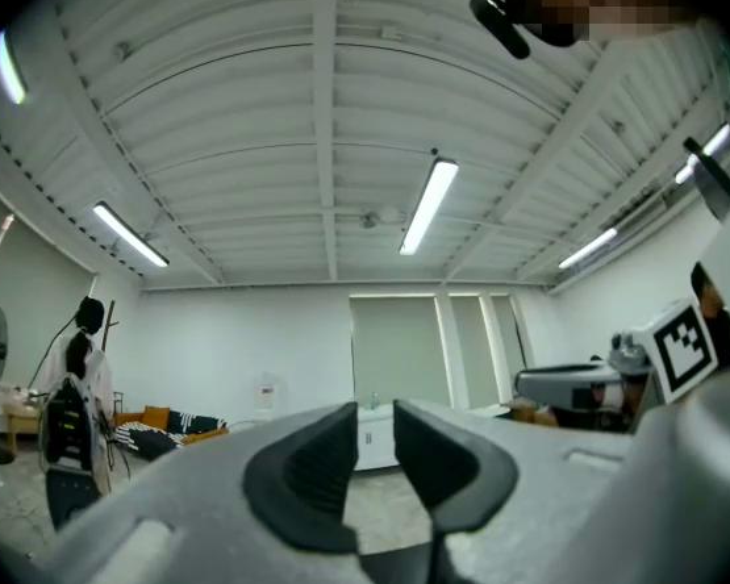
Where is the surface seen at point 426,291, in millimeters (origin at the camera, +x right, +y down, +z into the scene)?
(1056, -17, 3292)

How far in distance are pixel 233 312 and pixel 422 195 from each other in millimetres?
2979

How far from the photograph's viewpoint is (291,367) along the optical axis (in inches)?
99.61

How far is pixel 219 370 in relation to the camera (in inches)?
92.02

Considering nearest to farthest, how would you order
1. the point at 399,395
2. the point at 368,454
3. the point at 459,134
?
1. the point at 459,134
2. the point at 368,454
3. the point at 399,395

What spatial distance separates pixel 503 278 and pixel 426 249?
1.829 metres

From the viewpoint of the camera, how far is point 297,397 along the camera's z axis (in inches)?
93.40

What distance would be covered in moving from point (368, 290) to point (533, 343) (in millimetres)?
3268

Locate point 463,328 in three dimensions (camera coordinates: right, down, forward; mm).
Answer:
(1676, 605, 3115)

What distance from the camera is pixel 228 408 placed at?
84.59 inches

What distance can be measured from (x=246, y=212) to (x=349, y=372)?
2348mm

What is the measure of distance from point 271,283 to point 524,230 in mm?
3650

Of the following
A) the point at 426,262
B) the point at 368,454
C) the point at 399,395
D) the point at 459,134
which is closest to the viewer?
the point at 459,134

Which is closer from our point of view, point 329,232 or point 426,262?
point 329,232

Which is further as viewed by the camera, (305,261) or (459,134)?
(305,261)

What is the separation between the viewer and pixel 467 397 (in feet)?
8.516

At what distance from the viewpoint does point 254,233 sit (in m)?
2.127

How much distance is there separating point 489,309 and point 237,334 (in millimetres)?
4205

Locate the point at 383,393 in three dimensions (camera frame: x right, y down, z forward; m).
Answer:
(0.260, 1.450, 2.596)

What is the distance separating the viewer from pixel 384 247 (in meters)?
2.630

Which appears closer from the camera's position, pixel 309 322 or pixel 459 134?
pixel 459 134

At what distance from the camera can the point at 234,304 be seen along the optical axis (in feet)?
9.114

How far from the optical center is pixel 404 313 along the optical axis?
3.139 m
